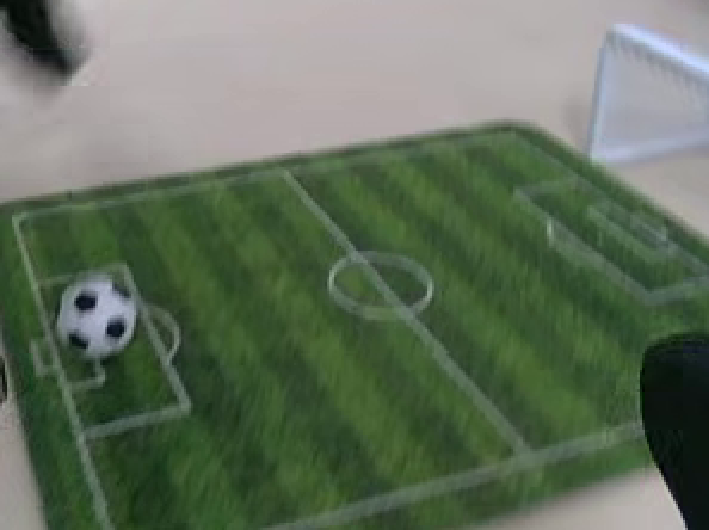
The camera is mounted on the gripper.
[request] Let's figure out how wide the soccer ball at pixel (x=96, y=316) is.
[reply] 2.2 cm
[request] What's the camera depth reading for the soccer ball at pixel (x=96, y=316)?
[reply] 26.0 cm
